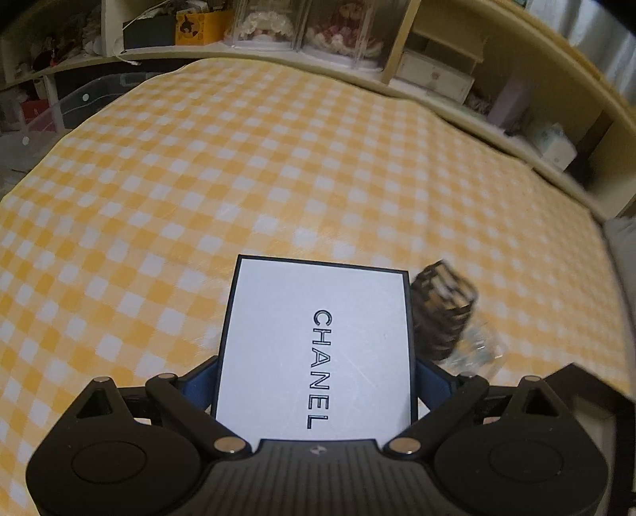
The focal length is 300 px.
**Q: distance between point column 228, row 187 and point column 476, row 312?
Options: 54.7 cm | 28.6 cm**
28.6 cm

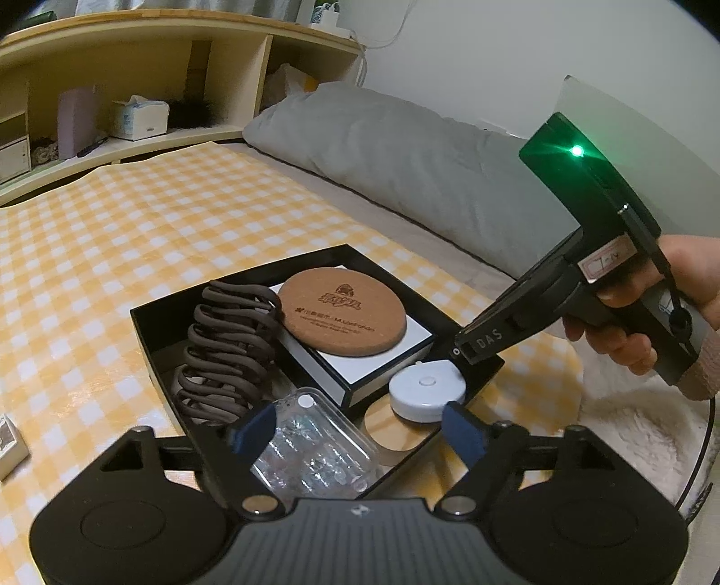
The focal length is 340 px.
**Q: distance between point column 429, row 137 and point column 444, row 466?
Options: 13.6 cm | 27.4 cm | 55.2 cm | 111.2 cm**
55.2 cm

